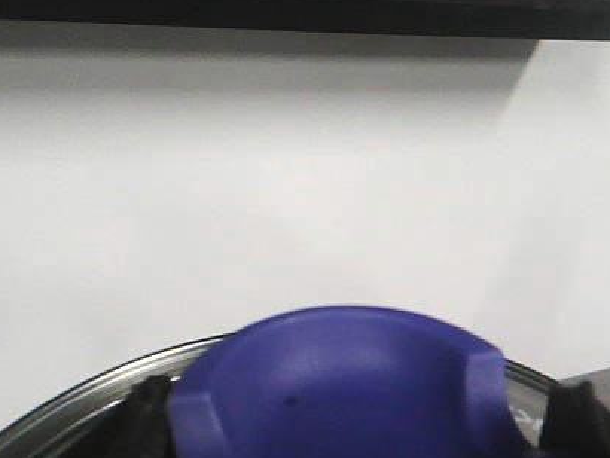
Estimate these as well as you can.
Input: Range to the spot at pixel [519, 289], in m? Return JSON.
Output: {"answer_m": 0.552}
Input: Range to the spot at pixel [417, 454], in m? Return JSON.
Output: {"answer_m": 0.109}
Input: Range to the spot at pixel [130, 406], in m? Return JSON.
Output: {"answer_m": 0.097}
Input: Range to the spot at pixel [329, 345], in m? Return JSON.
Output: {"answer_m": 0.121}
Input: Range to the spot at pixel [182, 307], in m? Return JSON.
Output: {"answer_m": 0.444}
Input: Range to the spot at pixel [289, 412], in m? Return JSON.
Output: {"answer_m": 0.114}
